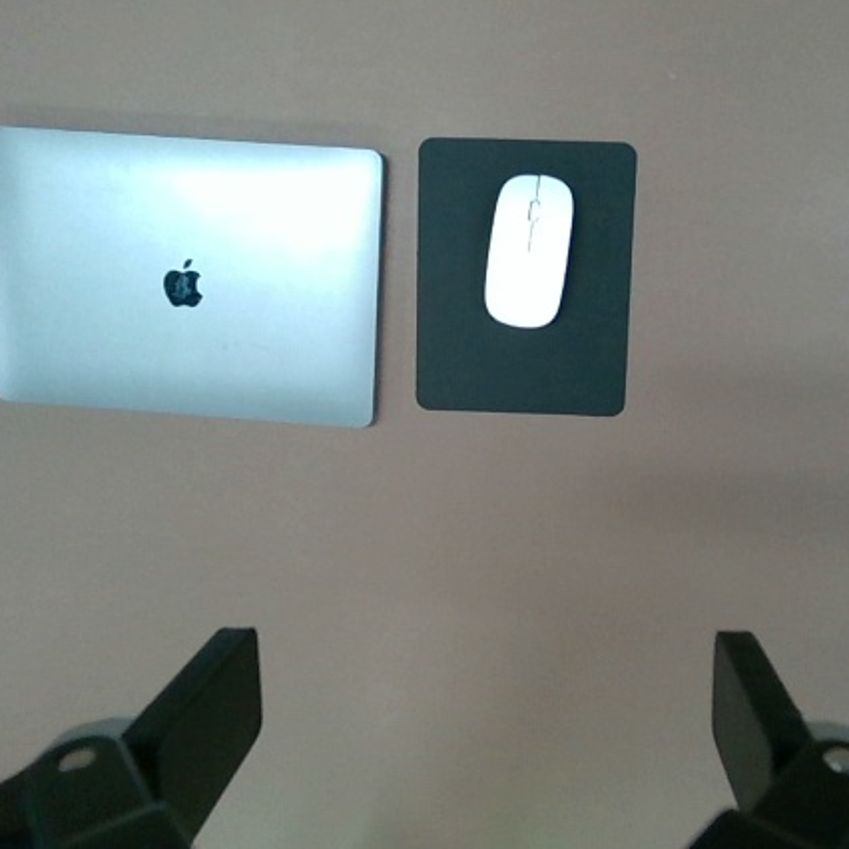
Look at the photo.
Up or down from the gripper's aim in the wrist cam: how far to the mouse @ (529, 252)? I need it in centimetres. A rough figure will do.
Roughly 12 cm up.

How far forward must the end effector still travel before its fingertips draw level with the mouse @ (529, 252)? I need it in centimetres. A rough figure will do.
Roughly 42 cm ahead of the tips.

